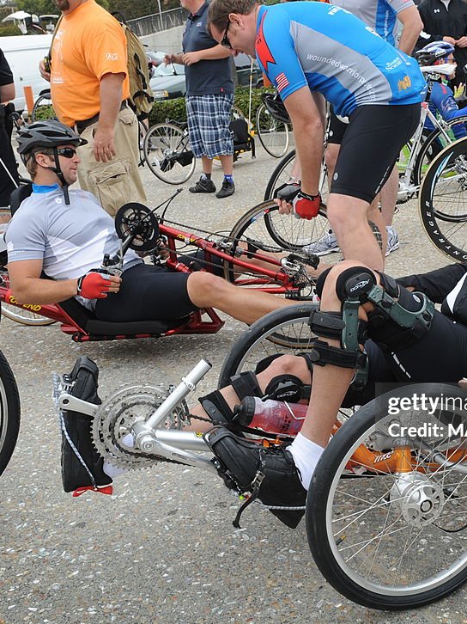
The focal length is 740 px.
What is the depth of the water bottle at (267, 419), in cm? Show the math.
Edges: (236, 411), (304, 420)
Real size ~ 22.3 cm
Size in the image = sqrt((304 - 236)**2 + (420 - 411)**2) = 69 px
Distance = focal length * real size / size in the image = 740 * 22.3 / 69 = 239.2 cm
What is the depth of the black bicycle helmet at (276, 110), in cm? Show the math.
Edges: (267, 92), (284, 123)
Real size ~ 24.3 cm
Size in the image = sqrt((284 - 267)**2 + (123 - 92)**2) = 35 px
Distance = focal length * real size / size in the image = 740 * 24.3 / 35 = 513.8 cm
